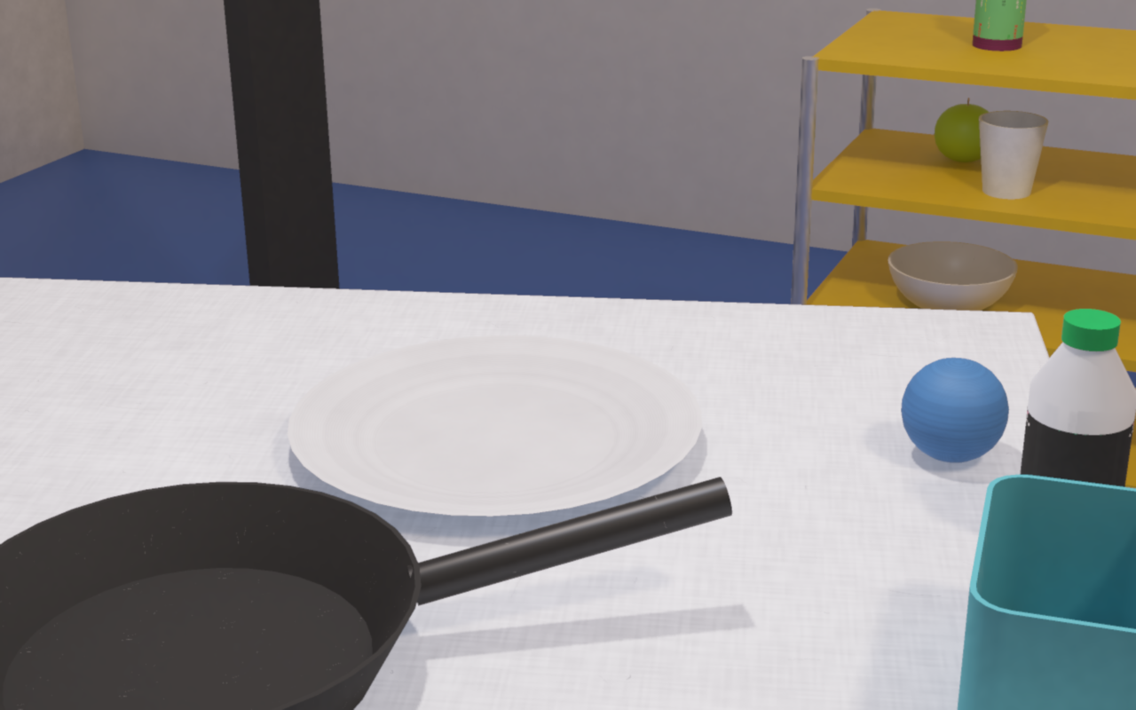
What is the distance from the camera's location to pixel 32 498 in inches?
40.51

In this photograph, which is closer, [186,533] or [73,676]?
[73,676]

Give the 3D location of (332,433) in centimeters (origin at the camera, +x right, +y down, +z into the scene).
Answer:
(-15.3, 5.1, 108.0)

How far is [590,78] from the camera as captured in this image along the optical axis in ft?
13.582

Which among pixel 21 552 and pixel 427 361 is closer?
pixel 21 552

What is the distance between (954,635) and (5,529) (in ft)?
1.816

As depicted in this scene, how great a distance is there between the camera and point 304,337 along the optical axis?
1259 millimetres

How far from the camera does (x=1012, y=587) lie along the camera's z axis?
0.885 meters

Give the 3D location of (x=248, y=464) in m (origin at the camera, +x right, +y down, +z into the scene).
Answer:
(-0.205, 0.070, 1.068)

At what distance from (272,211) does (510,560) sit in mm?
1755

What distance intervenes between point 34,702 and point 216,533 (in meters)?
0.153

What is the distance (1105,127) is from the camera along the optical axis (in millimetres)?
3669

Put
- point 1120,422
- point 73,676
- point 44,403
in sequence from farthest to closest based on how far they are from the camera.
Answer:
point 44,403 → point 1120,422 → point 73,676

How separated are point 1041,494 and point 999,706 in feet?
0.464

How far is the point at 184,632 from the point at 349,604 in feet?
0.289

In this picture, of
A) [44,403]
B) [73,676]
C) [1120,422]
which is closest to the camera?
[73,676]

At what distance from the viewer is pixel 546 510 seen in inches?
38.11

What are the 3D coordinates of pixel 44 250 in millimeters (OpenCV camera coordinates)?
(-1286, -256, 4092)

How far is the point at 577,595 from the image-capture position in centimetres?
91.9

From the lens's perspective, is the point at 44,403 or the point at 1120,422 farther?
the point at 44,403

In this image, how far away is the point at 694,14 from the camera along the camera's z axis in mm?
3965

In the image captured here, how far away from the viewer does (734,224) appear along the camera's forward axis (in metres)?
4.126
